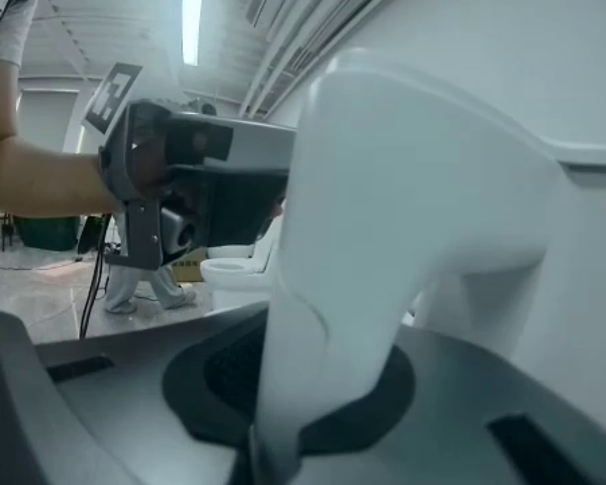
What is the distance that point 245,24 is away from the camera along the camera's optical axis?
4.137ft

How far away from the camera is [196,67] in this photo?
1899 mm

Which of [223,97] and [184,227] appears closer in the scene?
[184,227]

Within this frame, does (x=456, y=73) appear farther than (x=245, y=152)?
Yes

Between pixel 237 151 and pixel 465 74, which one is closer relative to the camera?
pixel 237 151

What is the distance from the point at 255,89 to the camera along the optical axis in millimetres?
2055

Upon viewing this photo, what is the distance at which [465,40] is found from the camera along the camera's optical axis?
0.434 meters

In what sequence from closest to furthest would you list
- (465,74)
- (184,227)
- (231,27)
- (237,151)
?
(237,151) < (184,227) < (465,74) < (231,27)

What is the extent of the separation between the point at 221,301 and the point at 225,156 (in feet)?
5.840

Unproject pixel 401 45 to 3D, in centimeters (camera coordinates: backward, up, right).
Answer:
(-72.2, 106.6, 55.1)

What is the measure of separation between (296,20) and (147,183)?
6.253 feet

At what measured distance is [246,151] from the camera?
10.1cm

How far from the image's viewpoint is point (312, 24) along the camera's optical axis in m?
1.025

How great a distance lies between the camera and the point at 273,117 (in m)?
2.622

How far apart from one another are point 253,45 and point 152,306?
8.932 feet

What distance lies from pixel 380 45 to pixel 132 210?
1523mm

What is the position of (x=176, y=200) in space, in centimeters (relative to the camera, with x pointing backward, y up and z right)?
(-13.2, 2.7, -9.2)

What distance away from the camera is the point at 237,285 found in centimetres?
167.2

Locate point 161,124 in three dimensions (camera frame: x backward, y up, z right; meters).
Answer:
(-0.098, 0.069, -0.089)

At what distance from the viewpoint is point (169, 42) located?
1.359 metres

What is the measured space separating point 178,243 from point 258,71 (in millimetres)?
2478

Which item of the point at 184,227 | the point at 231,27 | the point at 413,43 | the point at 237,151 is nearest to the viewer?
the point at 237,151

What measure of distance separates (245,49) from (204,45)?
0.486 meters
